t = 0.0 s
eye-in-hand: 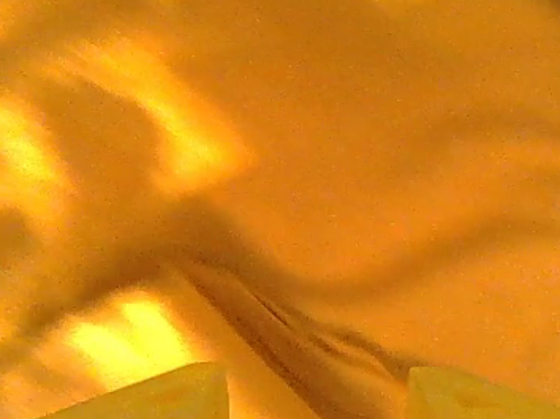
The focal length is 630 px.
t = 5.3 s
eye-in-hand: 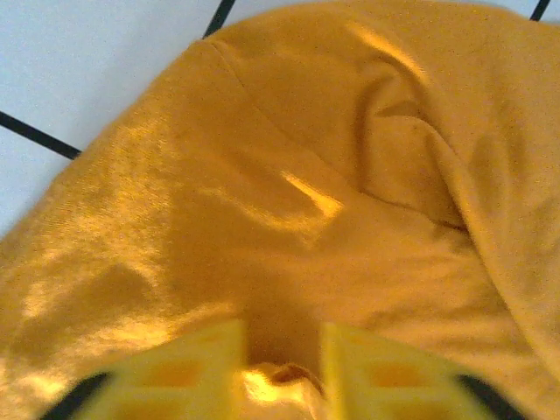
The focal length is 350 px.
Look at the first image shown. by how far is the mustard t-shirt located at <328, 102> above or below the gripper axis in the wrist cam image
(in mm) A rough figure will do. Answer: 19mm up.
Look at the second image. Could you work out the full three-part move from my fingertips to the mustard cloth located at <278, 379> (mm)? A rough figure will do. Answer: 2mm to the left, 32mm down, 12mm forward.
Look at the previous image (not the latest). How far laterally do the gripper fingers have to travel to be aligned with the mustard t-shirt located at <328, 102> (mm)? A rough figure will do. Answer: 3mm to the right.
